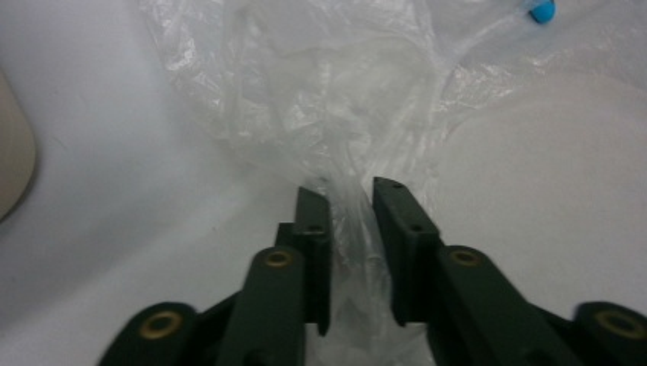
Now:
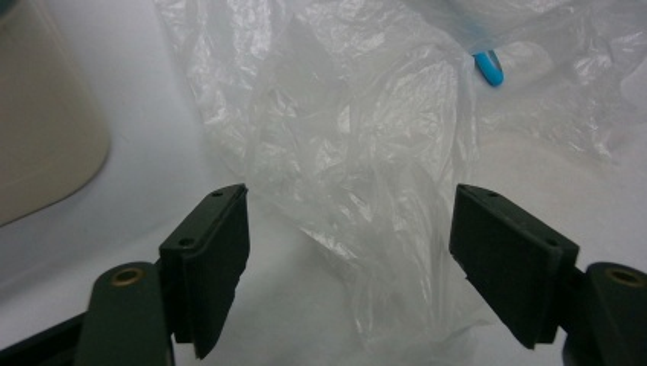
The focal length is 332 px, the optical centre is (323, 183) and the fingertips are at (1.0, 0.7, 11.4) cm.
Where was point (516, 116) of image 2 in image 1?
[577, 52]
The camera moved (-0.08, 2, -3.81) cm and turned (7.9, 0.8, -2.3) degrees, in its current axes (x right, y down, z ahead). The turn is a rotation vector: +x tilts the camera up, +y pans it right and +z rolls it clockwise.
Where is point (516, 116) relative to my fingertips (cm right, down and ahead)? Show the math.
Match in image 1: (577, 52)
Lens distortion: small
With the camera's turn undone = (577, 52) rotated by (-7.9, -0.8, 2.3) degrees = (564, 113)
Shift in x = 564 - 516 = 48 px
Pixels from centre = 564 - 323 = 241 px
Depth = (focal length × move right - pixels from centre × move ahead) / shift = (332 × (-0.08) - 241 × (-3.81)) / 48 = (-26.56 - (-918.21)) / 48 = 891.65 / 48 = 18.6 cm
Right of the camera = (x - centre x) × depth / focal length = (516 - 323) × 18.6 / 332 = 10.8 cm
Down from the camera = (y - centre y) × depth / focal length = (116 - 183) × 18.6 / 332 = -3.8 cm
Offset = (right, down, depth) - fingertips = (10.8, -3.8, 18.6) - (1.0, 0.7, 11.4) = (9.8, -4.5, 7.2) cm
Between the fingers? no
